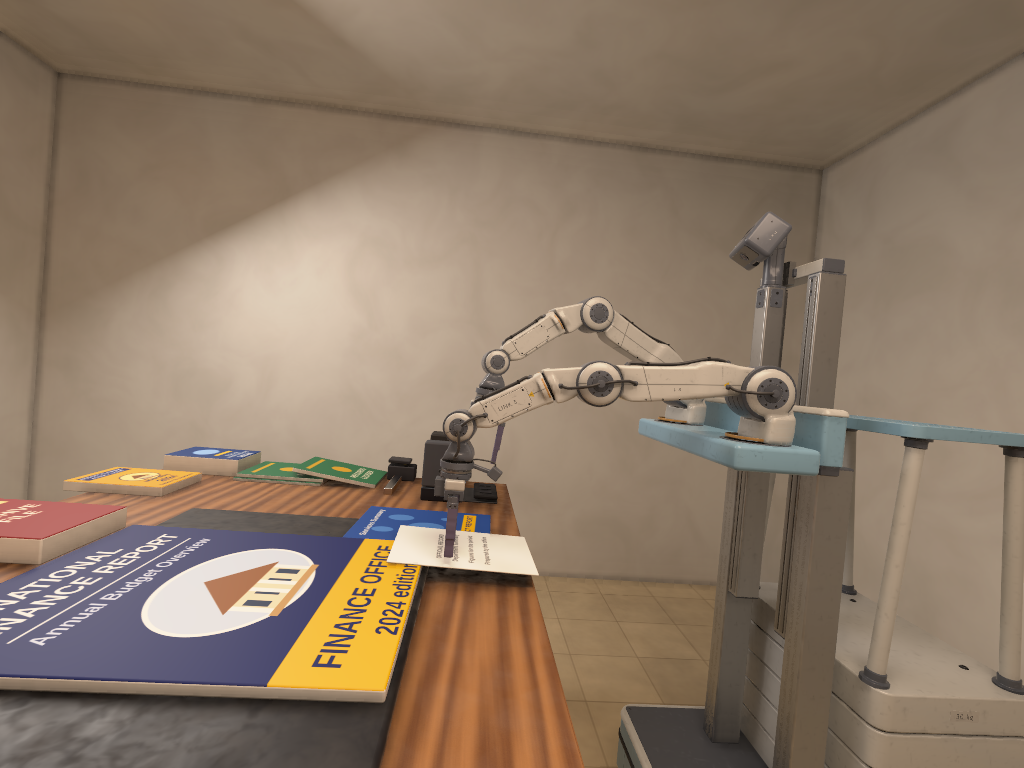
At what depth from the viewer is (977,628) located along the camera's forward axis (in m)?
1.856

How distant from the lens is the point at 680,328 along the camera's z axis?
2.904 meters

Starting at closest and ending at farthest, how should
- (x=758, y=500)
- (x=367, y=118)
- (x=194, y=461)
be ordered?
(x=758, y=500) < (x=194, y=461) < (x=367, y=118)

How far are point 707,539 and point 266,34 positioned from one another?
137.69 inches

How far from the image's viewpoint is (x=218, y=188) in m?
2.687

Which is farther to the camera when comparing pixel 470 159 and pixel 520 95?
pixel 470 159

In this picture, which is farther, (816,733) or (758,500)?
(758,500)

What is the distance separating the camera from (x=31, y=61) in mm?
2460

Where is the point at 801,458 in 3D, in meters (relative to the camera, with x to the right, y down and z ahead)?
(0.543, 0.140, 0.903)

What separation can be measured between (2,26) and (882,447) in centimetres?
465.4

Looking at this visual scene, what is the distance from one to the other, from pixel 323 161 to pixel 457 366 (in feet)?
4.535

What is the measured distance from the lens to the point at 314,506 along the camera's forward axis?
138.1cm

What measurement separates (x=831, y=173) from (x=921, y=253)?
0.913 m

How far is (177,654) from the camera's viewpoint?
0.599 meters

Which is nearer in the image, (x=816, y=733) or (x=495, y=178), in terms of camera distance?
(x=816, y=733)

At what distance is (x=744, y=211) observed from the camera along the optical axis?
9.574 feet

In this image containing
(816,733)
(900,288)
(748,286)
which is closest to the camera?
(816,733)

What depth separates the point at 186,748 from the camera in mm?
481

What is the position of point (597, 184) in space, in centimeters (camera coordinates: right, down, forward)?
(50.6, -118.0, 284.7)

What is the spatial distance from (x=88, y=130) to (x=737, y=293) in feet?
12.434

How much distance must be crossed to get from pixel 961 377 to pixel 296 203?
10.897ft

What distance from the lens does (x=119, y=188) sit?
8.686ft

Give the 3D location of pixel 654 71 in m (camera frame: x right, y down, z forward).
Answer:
(0.644, -1.412, 2.174)
